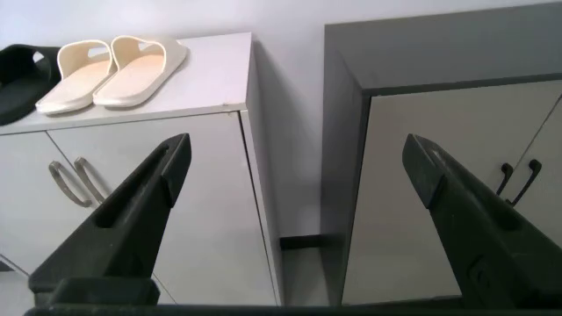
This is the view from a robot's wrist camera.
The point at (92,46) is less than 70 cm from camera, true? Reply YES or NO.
YES

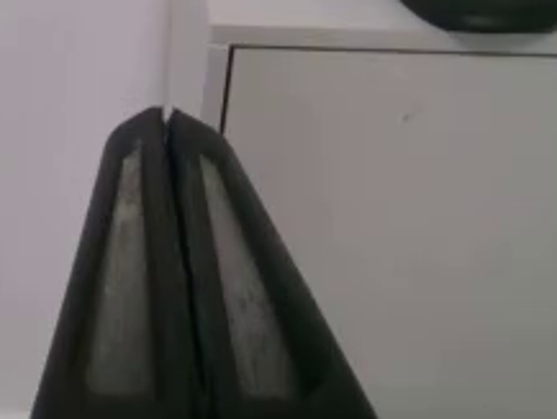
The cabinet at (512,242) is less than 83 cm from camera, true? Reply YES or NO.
YES

